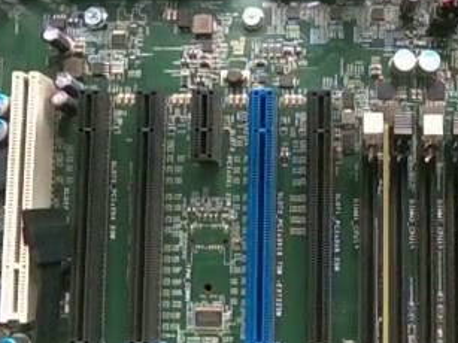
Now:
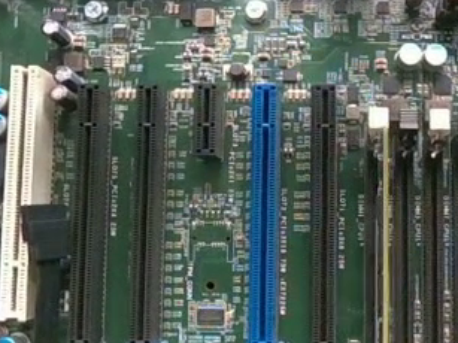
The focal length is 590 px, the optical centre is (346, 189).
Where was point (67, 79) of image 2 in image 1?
[67, 85]
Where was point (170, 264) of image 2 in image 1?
[169, 267]
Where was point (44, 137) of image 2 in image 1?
[44, 142]
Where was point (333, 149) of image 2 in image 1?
[328, 154]
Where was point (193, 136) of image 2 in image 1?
[190, 141]
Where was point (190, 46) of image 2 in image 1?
[187, 52]
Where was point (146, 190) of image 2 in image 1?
[145, 194]
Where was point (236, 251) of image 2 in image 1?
[233, 253]
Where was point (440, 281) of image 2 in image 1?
[434, 283]
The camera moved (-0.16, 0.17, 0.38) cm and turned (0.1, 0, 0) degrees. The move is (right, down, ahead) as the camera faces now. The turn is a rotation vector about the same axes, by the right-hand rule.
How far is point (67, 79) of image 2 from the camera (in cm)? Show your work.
Match in image 1: (67, 85)
Lens distortion: small
Without the rotation = (67, 85) rotated by (-0.1, 0, 0) degrees = (67, 86)
Shift in y = 86 − 79 = 7 px, too small to triangulate
Depth ≈ 20.2 cm
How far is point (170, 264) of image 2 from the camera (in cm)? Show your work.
Match in image 1: (169, 267)
Lens distortion: small
Without the rotation = (169, 267) rotated by (-0.1, 0, 0) degrees = (169, 268)
Shift in y = 268 − 264 = 4 px, too small to triangulate
Depth ≈ 20.8 cm
